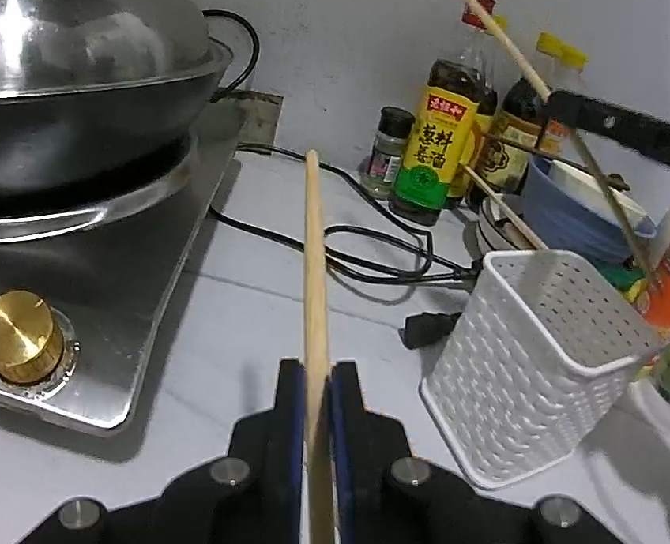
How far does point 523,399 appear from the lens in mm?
247

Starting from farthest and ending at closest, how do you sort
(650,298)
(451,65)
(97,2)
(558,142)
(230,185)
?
1. (558,142)
2. (230,185)
3. (451,65)
4. (650,298)
5. (97,2)

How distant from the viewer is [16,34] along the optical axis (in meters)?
0.20

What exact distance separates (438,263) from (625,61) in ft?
1.42

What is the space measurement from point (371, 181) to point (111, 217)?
1.164ft

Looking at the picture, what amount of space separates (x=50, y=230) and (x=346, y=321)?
23.4 cm

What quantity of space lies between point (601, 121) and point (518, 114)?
1.149ft

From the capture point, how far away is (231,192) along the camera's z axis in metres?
0.51

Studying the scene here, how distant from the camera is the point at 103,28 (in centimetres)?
23.7

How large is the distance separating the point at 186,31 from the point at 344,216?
0.28 metres

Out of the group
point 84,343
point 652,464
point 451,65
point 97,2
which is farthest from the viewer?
point 451,65

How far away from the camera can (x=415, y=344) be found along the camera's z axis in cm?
37.8

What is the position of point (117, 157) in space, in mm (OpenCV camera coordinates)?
(-131, -69, 267)

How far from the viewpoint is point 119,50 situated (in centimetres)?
24.6

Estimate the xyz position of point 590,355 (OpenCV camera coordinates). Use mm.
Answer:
(181, 60, 306)

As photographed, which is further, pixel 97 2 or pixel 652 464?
pixel 652 464

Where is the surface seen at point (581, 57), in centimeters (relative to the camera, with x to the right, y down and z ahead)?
(32.0, -27.1, 52.2)

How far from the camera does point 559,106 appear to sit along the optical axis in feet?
0.77

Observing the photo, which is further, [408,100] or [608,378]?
[408,100]

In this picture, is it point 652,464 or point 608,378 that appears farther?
point 652,464

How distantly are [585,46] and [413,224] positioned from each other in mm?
359

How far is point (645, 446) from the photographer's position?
337mm

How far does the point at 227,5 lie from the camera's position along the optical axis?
20.13 inches
